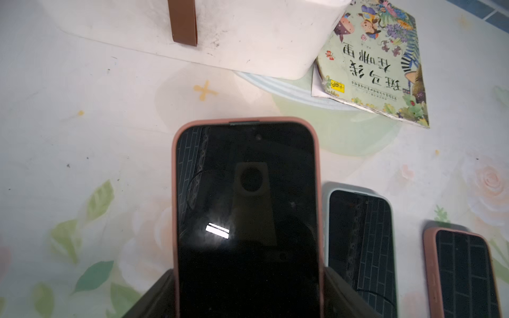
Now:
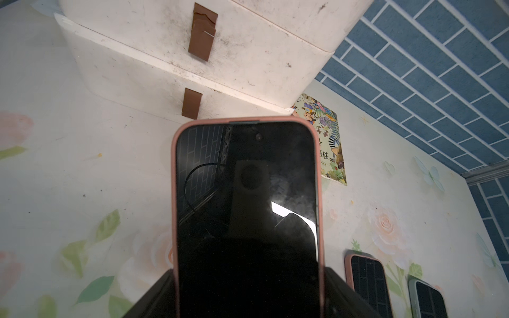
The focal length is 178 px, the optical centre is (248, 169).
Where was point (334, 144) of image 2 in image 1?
[411, 67]
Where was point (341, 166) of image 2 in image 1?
[421, 99]
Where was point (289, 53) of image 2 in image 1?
out of view
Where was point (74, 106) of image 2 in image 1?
[40, 52]
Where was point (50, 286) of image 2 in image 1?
[44, 273]
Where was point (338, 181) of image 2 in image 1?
[416, 123]
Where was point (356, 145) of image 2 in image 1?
[446, 66]
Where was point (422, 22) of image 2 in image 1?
out of view
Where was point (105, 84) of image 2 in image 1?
[64, 10]
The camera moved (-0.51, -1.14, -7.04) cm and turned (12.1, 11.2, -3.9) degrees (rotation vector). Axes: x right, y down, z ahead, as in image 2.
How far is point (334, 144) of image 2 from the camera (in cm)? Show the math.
In image 1: (411, 67)
Lens distortion: small, but non-square pixels can throw off triangulation
Depth by eye ≈ 39.0 cm
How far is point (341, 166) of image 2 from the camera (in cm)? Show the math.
In image 1: (421, 99)
Lens distortion: small
With the camera's turn undone = (421, 99) rotated by (-12.1, -11.2, 3.9) degrees = (360, 155)
Disparity in x = 360 - 341 = 19 px
Pixels from centre = 360 - 248 = 112 px
Depth = (focal length · move right - pixels from centre · move ahead) / disparity = (178 · (-0.51) - 112 · (-7.04)) / 19 = (-90.78 - (-788.48)) / 19 = 697.7 / 19 = 36.7 cm
